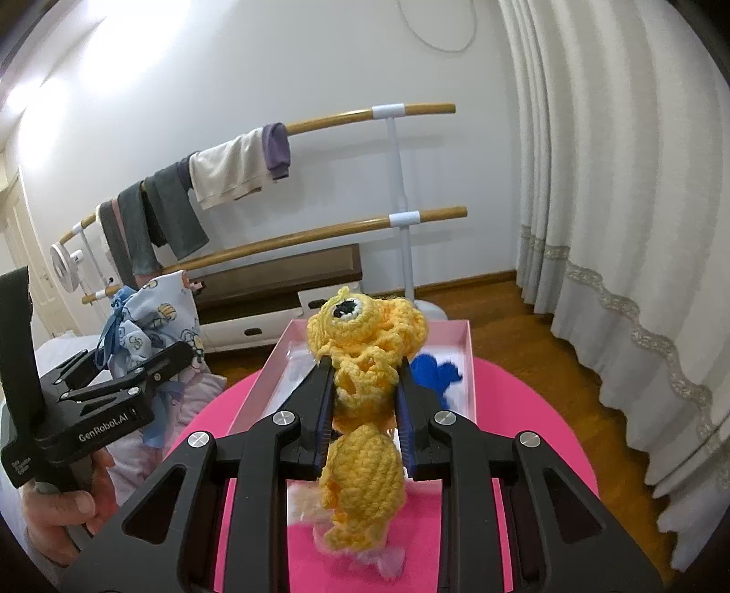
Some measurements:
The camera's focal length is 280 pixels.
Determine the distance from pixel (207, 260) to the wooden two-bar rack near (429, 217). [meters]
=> About 1.008 metres.
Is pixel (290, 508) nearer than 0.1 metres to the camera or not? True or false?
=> False.
